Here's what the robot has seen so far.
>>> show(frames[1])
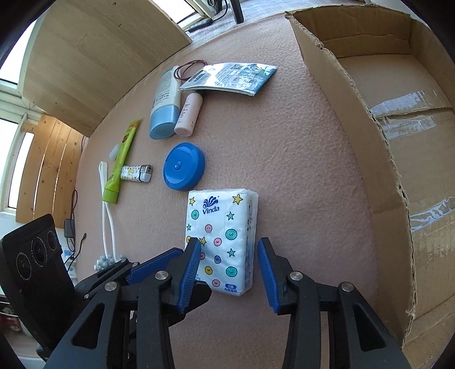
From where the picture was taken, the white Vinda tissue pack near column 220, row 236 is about 0.12 m away.
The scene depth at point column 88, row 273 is 0.33 m.
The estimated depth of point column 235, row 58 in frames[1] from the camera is 0.18 m.
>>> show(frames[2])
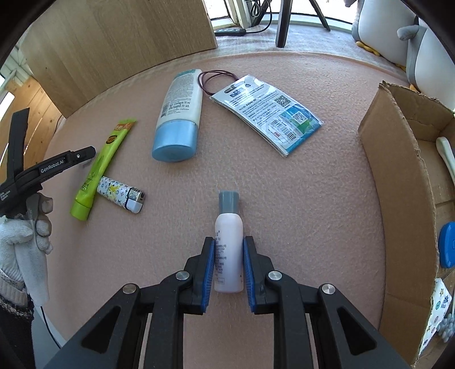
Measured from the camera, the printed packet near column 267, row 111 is 0.15 m away.
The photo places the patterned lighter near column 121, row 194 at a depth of 0.16 m.
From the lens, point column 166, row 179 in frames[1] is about 0.17 m away.
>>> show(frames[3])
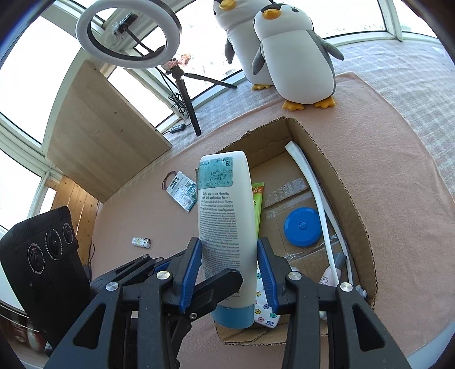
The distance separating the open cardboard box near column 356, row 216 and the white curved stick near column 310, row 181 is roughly 0.08 m.
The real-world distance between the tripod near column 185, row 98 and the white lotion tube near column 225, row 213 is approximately 0.40 m.
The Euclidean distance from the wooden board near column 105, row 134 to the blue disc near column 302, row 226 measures 0.60 m.
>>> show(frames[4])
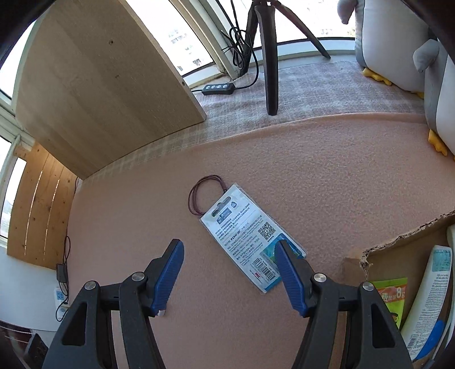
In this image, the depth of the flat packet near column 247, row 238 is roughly 0.17 m.
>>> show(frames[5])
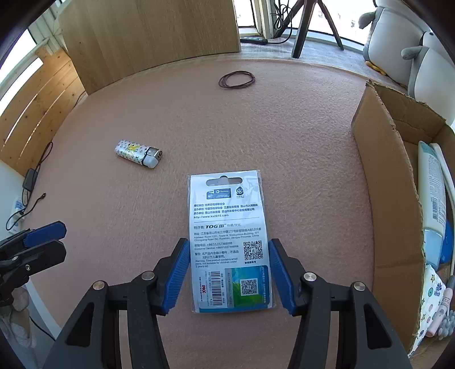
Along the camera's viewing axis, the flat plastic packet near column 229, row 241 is 0.12 m out.
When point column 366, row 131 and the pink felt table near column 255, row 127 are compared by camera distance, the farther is the pink felt table near column 255, row 127.
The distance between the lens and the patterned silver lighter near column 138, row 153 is 0.18 m.
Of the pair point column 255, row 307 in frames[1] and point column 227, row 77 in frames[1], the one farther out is point column 227, row 77 in frames[1].
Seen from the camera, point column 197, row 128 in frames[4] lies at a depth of 0.27 m.
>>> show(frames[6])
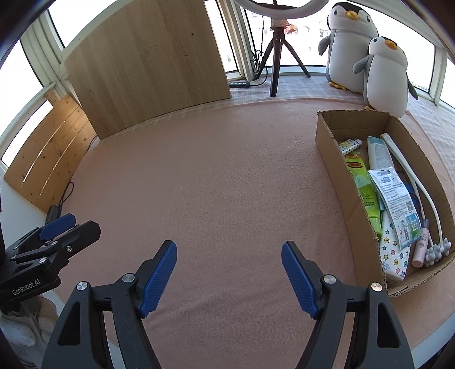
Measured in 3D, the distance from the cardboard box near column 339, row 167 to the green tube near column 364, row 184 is 0.05 m.
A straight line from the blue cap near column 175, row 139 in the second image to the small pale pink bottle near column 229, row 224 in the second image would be 0.08 m long.
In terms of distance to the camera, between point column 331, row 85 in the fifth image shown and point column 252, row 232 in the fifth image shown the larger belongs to point column 331, row 85 in the fifth image shown.
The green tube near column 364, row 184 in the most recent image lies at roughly 0.18 m from the camera.
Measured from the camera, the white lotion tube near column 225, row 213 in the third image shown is 0.11 m away.
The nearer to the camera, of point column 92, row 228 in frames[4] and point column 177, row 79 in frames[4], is point column 177, row 79 in frames[4].
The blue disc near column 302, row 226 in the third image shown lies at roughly 0.20 m from the camera.
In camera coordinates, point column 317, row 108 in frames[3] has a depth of 0.27 m.
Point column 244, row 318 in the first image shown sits 0.12 m from the camera.
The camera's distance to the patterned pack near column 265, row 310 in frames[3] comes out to 0.16 m.
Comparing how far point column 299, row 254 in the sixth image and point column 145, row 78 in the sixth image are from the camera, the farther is point column 145, row 78 in the sixth image.
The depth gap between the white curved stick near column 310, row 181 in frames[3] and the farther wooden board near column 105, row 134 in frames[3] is 0.24 m.
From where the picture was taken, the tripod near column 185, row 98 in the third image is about 0.39 m away.
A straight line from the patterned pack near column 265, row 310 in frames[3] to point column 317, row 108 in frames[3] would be 0.34 m long.
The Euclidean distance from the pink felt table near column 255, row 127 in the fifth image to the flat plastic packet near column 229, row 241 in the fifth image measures 0.12 m.
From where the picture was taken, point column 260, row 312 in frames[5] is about 0.11 m away.
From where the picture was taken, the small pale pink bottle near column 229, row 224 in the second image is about 0.11 m away.
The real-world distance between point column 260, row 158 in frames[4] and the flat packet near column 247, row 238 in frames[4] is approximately 0.09 m.
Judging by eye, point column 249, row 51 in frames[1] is 0.17 m from the camera.
